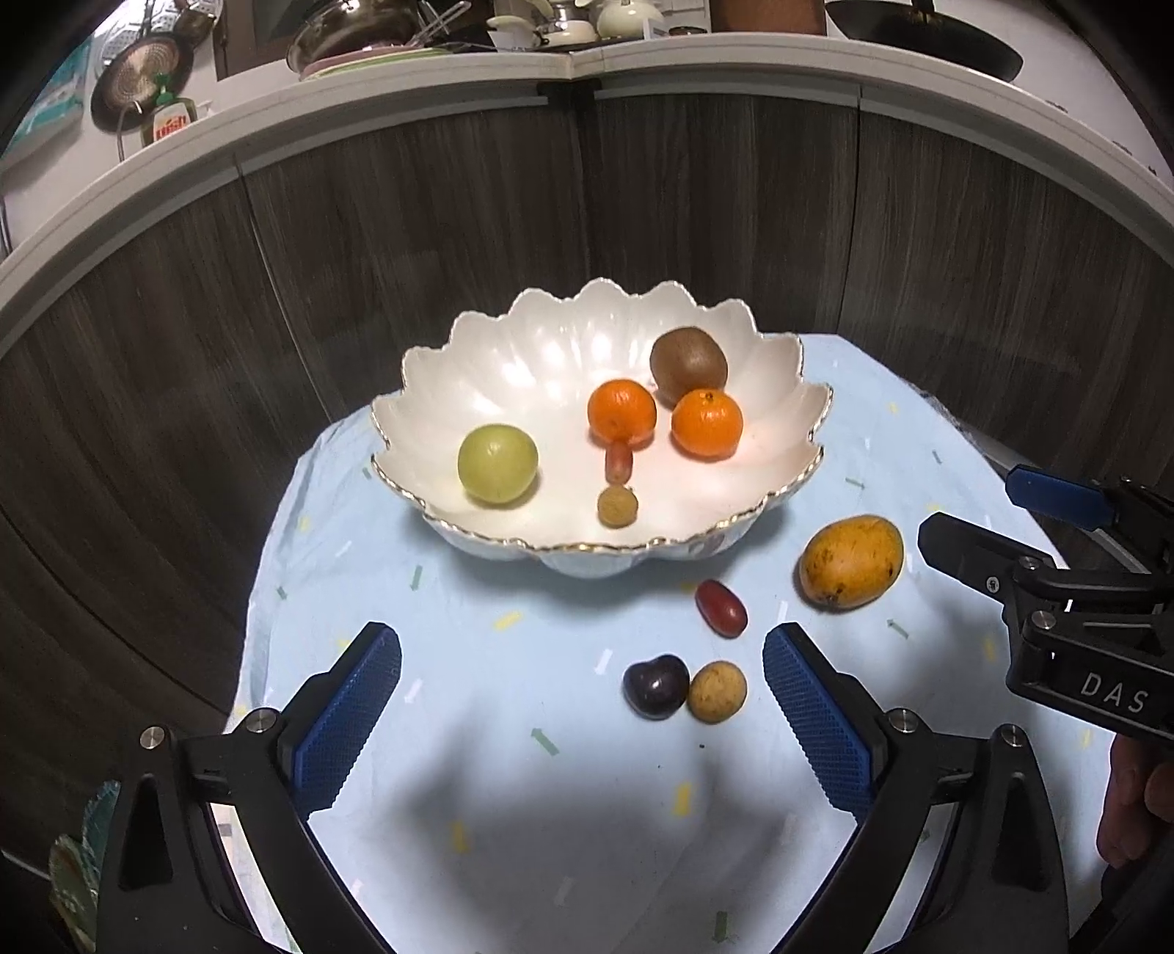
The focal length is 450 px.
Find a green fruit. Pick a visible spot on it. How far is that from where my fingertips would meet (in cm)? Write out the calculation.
Where the fingertips would meet: at (581, 616), depth ≈ 13.1 cm
Green fruit: at (499, 455), depth ≈ 24.9 cm
Ahead = object depth - fingertip depth = 24.9 - 13.1 = 11.8 cm
Right of the fingertips ≈ -4.6 cm
Down from the fingertips ≈ -5.9 cm
Distance = √(ahead² + right² + down²) = √(11.8² + (-4.6)² + (-5.9)²) = 14.0 cm
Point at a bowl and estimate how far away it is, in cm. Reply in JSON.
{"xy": [527, 369], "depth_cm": 35.8}
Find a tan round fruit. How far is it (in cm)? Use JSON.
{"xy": [719, 684], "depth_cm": 17.3}
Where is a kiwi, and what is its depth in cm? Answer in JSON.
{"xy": [687, 359], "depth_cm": 29.5}
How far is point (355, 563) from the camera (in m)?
0.256
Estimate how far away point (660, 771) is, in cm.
16.8
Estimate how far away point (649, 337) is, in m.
0.358
